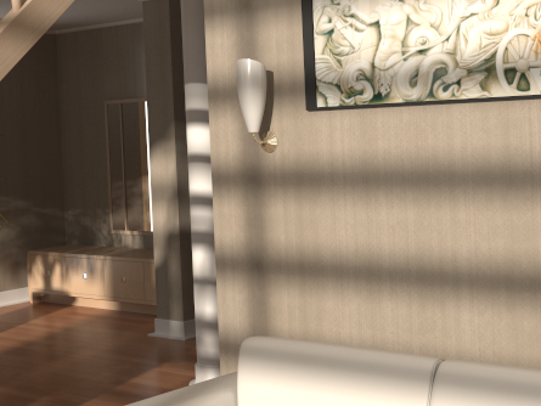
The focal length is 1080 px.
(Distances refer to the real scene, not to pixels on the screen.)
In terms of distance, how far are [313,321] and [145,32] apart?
3941 millimetres

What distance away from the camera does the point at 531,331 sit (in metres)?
3.58

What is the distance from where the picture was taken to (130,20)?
9.00 m

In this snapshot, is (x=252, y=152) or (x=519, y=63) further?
(x=252, y=152)

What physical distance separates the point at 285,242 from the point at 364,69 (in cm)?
73

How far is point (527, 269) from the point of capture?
141 inches

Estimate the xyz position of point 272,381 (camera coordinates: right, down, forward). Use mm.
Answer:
(4, 585, 3615)

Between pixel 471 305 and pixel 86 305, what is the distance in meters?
5.73

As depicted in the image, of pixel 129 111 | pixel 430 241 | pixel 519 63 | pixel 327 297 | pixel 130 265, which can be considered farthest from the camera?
pixel 129 111

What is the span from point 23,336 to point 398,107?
473 cm

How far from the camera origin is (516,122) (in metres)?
3.55

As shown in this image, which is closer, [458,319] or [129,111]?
[458,319]

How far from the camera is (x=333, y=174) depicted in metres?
3.97

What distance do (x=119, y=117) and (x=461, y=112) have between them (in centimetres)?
587

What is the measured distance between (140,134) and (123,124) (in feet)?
0.72

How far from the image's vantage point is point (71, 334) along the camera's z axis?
25.5ft

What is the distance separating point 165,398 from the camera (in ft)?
11.7

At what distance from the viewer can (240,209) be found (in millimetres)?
4244

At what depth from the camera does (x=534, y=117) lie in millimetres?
3510

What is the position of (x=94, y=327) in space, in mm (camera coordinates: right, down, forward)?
(-1316, 935, 8027)

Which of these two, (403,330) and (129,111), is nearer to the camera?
(403,330)

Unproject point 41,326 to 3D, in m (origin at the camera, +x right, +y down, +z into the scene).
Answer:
(-1.74, 0.94, 8.13)

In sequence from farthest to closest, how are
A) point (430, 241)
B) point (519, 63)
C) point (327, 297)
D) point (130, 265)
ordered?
point (130, 265)
point (327, 297)
point (430, 241)
point (519, 63)
